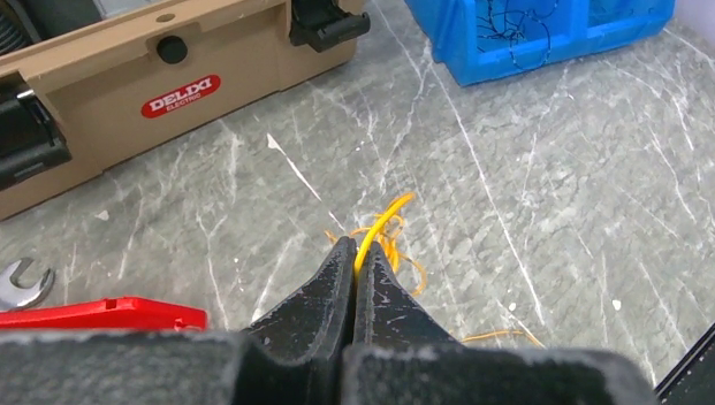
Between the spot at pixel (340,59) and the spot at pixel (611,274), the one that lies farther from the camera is the spot at pixel (340,59).
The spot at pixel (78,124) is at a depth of 43 centimetres.
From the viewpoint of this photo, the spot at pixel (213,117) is 54 centimetres away.
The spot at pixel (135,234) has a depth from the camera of 48 centimetres.
